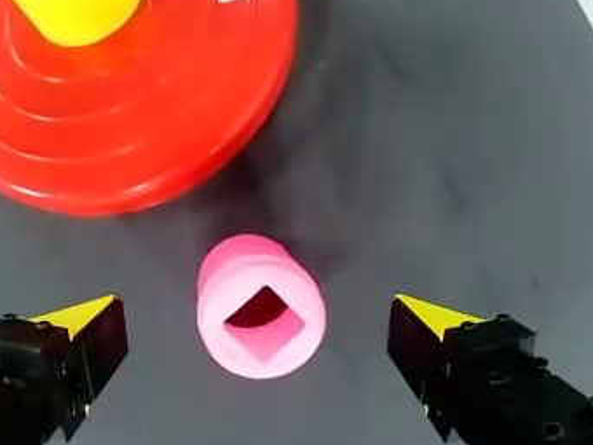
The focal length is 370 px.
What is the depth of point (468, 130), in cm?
16.0
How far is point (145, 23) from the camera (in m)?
0.123
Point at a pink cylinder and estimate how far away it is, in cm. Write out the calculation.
Pixel: (243, 273)
Endpoints: (197, 306), (323, 306)
Size in pixels = 323 - 197 = 126 px
Real size ≈ 3.3 cm
Distance from the camera = focal length * real size / size in pixels = 370 * 3.3 / 126 = 9.7 cm
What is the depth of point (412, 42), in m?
0.160
